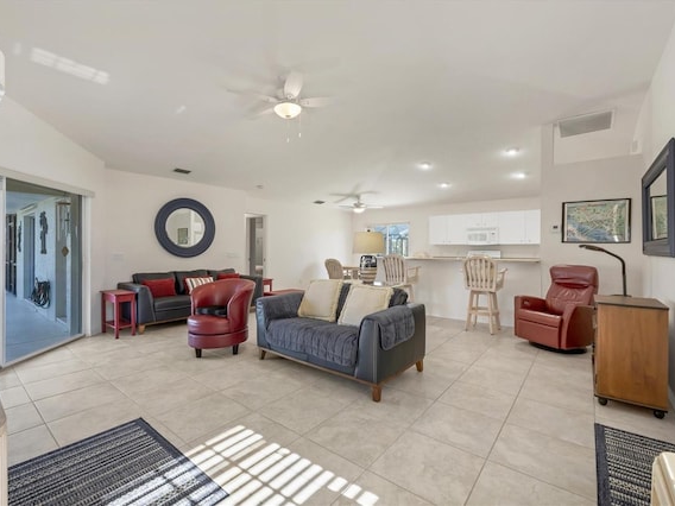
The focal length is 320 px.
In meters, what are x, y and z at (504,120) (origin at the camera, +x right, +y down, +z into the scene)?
(2.15, -1.71, 4.18)

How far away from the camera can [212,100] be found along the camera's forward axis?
140 inches

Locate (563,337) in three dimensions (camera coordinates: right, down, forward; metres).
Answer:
(2.52, 0.95, 3.60)

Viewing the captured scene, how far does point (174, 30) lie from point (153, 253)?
381 centimetres

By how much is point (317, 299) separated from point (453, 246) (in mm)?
5507

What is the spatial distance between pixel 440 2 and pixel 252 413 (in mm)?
3247

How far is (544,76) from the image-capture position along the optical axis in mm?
3224

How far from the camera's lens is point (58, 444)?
1963 mm

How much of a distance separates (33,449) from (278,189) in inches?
217

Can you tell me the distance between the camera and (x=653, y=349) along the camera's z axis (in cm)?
228

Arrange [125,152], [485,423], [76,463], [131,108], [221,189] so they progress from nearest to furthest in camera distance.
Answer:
[76,463] → [485,423] → [131,108] → [125,152] → [221,189]

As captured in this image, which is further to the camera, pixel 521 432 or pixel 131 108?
pixel 131 108

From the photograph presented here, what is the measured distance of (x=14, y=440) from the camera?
6.59ft

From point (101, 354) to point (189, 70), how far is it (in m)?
3.19

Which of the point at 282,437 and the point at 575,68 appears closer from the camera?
the point at 282,437

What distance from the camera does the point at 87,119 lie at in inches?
142

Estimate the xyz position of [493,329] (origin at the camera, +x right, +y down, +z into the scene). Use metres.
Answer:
(2.23, 1.10, 4.63)

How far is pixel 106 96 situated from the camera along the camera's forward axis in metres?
3.28

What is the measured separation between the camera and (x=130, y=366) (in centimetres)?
328

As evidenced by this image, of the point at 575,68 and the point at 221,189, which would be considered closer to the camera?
the point at 575,68

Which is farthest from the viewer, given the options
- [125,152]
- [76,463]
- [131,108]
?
[125,152]

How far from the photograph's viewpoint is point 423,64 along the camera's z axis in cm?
307

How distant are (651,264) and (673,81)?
1717 mm
